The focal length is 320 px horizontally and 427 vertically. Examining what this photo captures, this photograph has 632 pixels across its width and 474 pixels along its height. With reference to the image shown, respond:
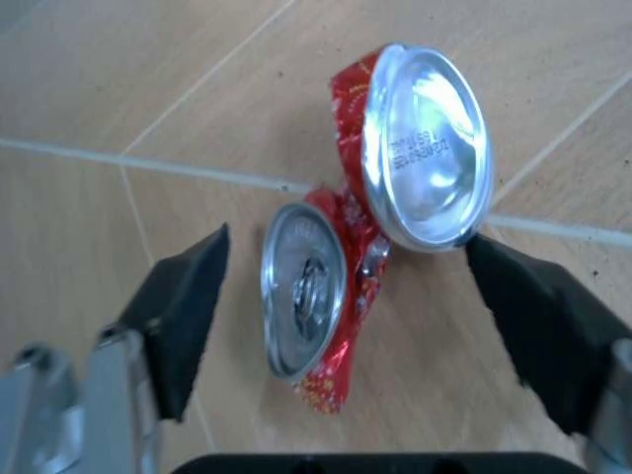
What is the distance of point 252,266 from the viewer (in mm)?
149

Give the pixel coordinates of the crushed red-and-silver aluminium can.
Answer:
(381, 211)
